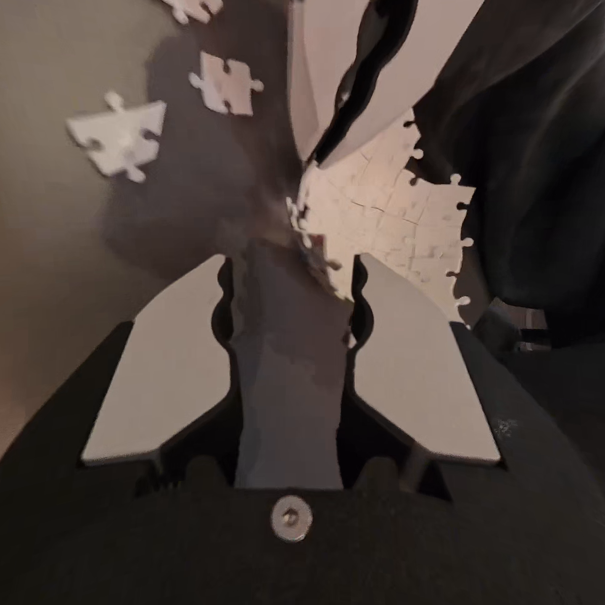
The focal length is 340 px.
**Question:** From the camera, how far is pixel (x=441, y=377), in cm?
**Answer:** 7.7 centimeters

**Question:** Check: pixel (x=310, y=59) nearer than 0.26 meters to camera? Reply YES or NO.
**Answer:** YES

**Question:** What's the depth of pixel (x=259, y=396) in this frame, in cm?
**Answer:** 18.9 centimeters

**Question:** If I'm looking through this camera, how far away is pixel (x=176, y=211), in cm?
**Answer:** 15.7 centimeters

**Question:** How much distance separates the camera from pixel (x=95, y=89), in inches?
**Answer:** 5.3 inches

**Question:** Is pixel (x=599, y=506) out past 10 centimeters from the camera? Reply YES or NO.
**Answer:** NO

